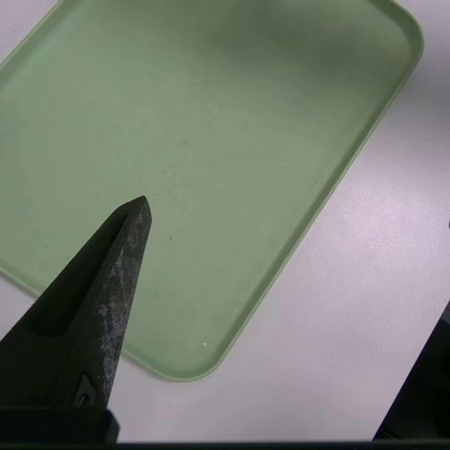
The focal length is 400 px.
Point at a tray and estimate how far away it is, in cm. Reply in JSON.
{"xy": [202, 105], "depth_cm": 34.0}
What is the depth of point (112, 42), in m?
0.34
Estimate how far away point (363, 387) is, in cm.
33.3
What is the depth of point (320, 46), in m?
0.36
